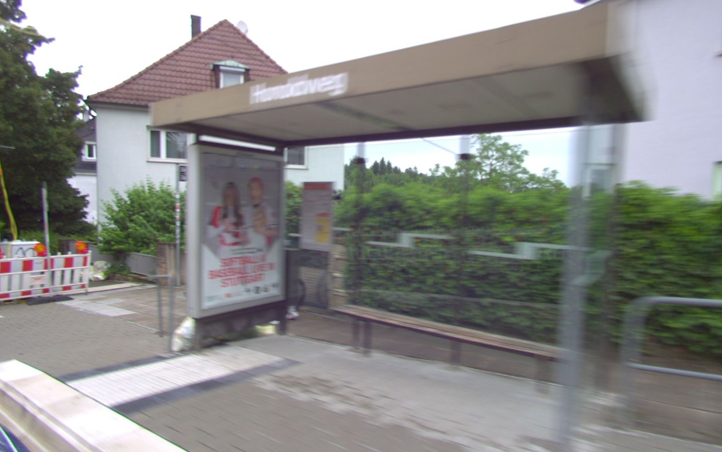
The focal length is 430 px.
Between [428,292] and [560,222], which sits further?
[428,292]

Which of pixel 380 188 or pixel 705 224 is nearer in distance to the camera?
pixel 705 224

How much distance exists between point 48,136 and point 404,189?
12437 millimetres

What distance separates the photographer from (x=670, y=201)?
16.2 feet

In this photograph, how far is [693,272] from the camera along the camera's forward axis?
480 centimetres

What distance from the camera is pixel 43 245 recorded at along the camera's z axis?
59.7ft

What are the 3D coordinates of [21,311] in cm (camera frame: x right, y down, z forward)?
(-681, 166, 861)

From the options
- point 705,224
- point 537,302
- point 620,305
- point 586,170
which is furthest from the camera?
point 537,302

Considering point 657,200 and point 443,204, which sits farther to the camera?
point 443,204

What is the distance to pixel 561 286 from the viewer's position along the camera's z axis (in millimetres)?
5706

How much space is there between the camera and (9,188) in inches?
652

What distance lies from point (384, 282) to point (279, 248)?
2.18 meters

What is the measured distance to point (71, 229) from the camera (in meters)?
22.2

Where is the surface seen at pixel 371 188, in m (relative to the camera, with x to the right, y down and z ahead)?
(0.18, -0.61, 7.21)

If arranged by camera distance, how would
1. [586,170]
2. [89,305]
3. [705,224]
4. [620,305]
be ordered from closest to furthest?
[586,170]
[705,224]
[620,305]
[89,305]

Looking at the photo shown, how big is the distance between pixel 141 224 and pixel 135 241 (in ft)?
1.75

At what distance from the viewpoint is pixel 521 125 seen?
4007 millimetres

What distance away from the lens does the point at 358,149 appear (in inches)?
195

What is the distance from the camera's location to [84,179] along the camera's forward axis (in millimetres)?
35570

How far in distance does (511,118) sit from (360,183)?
69.7 inches

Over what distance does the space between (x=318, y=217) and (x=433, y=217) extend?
2.11m

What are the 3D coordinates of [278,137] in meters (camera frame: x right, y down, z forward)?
(-1.07, -1.11, 5.64)

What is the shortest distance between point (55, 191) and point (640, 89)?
16.9 meters
